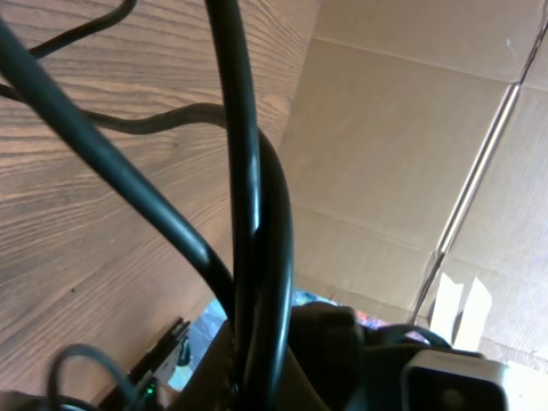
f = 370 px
1. what's the gap in depth from pixel (474,393) to pixel (534,97)
59.7 cm
2. how far away is pixel (172,331) from the camera in this shot
58.6 cm
3. Depth estimate for pixel (147,379), please.
48.0 cm
4. Quick one: depth of pixel (99,306)?
35.2 cm
5. Estimate the distance between the camera and pixel (187,180).
45.2 cm
